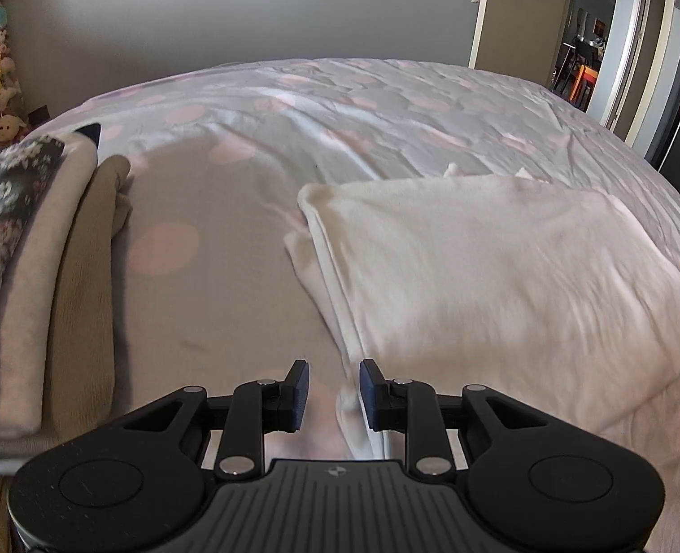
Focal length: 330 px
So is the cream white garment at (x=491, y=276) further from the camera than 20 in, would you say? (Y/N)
N.
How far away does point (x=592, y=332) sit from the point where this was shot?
About 236 mm.
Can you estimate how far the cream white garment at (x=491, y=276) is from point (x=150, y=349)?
About 265 mm.
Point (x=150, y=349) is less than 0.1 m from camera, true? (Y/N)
N.
